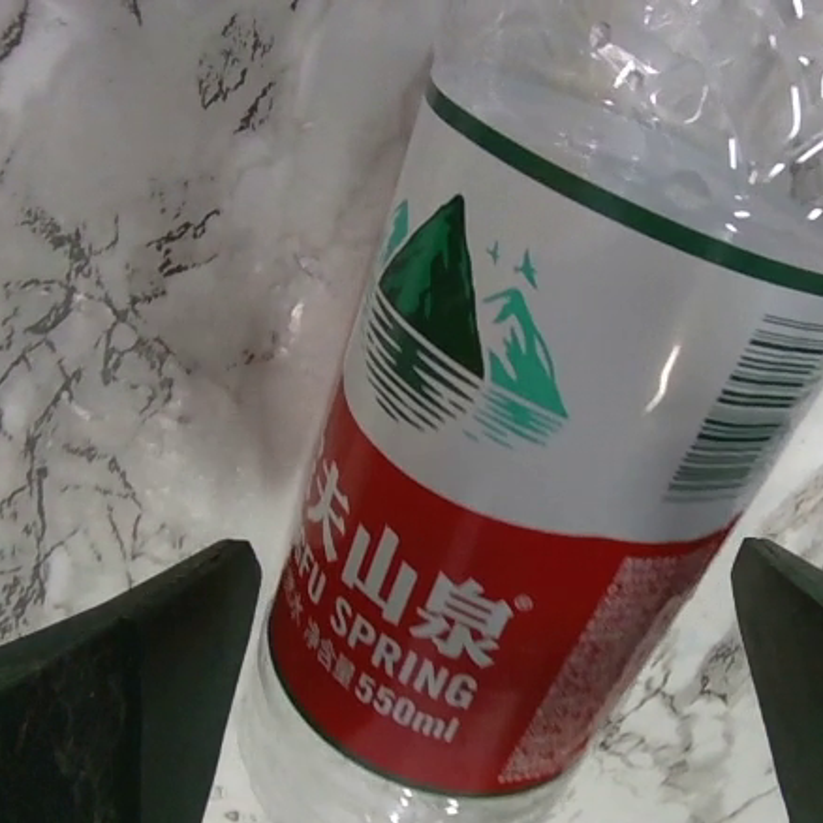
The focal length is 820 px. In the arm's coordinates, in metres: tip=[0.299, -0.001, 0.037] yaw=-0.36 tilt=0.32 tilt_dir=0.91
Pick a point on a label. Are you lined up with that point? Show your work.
Label: pixel (590, 356)
Going straight down, the gripper lands at: (491, 556)
Offset right in the image ~ 0.010 m
Offset up in the image ~ 0.056 m
Image right, in the arm's axes = (cos(yaw), sin(yaw)) = (cos(-0.36), sin(-0.36)) = (0.936, -0.352)
Image up, in the arm's axes = (-sin(yaw), cos(yaw)) = (0.352, 0.936)
Move = offset right * image right + offset up * image up = 0.010 * (0.936, -0.352) + 0.056 * (0.352, 0.936) = (0.029, 0.049) m
Goal = tip + move = (0.299, -0.001) + (0.029, 0.049) = (0.328, 0.048) m
Length of the move = sqrt(0.029**2 + 0.049**2) = 0.057 m
Lined up (within 0.02 m)? 0.057 >= 0.02, so no
